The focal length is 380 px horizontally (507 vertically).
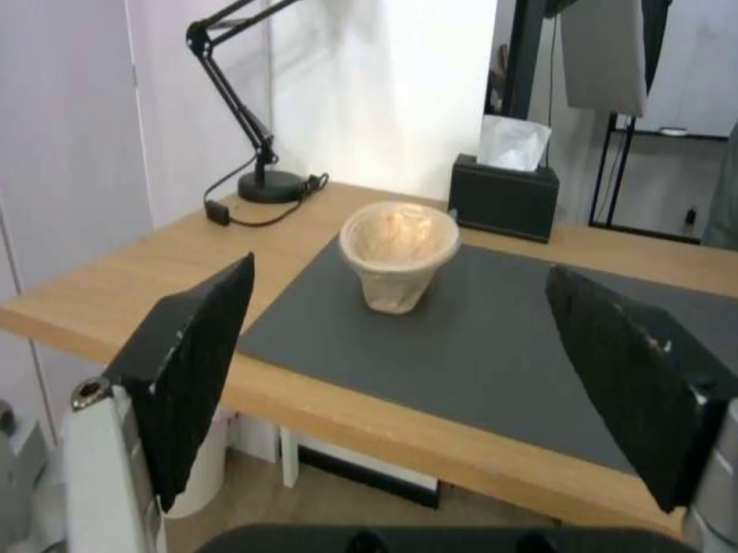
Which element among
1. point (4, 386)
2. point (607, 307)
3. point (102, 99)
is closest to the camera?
point (607, 307)

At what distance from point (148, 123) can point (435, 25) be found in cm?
80.6

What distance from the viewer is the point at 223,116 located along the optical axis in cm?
99.5

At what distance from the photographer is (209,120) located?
1009 millimetres

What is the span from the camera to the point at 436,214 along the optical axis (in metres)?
0.563

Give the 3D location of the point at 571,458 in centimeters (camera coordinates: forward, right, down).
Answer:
(31.7, 17.2, 11.5)

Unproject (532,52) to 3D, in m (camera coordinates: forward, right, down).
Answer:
(0.907, 0.392, -0.403)

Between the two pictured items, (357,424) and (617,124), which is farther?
(617,124)

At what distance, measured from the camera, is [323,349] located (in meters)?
0.417

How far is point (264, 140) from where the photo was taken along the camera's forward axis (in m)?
0.813

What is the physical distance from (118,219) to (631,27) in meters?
1.875

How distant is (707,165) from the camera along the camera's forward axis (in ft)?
8.098

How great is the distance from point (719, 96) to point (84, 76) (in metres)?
3.130

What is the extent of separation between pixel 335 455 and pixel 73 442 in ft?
4.372

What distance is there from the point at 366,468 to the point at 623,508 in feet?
3.587

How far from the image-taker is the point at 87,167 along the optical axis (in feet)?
3.067

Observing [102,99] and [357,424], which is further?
[102,99]

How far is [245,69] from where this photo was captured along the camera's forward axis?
93.6 centimetres

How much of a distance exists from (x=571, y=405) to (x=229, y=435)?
49.45 inches

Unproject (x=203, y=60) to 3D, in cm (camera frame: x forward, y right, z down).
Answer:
(78.3, -34.1, -33.5)

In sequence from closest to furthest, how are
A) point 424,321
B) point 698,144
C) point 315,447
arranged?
point 424,321 → point 315,447 → point 698,144

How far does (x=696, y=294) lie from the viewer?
0.590 meters

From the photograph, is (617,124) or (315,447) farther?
(617,124)
